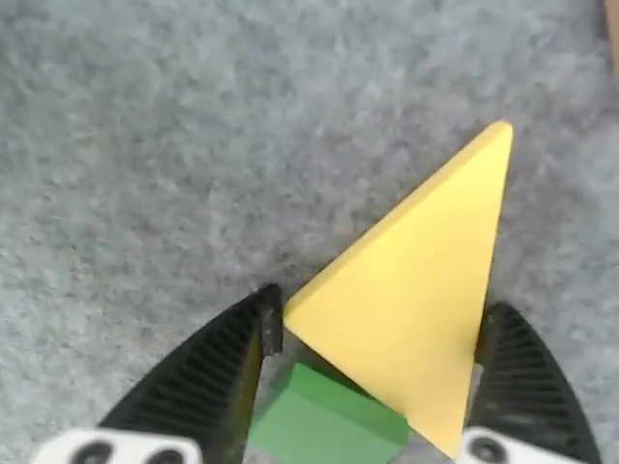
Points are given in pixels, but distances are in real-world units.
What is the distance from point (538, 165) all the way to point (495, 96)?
19 mm

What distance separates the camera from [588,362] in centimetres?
12.3

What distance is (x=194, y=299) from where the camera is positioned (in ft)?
0.39

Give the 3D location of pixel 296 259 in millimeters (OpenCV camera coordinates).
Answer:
(-2, 8, 112)

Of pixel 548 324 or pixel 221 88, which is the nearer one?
pixel 221 88

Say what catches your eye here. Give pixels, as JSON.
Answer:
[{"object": "yellow triangle", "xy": [426, 280]}]

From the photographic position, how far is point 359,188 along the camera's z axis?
4.05 inches

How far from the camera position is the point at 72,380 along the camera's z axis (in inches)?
5.32

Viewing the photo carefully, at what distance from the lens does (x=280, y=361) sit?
129mm

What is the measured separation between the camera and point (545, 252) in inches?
4.26

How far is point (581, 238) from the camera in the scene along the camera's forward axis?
106 millimetres

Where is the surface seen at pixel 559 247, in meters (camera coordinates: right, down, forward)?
(0.062, 0.005, 0.108)

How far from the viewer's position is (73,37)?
0.295ft

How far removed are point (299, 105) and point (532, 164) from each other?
54 mm

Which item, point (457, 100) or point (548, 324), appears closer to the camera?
point (457, 100)

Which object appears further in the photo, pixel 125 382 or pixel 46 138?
pixel 125 382

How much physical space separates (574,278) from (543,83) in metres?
0.05

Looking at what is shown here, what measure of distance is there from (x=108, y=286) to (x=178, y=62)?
0.06 meters
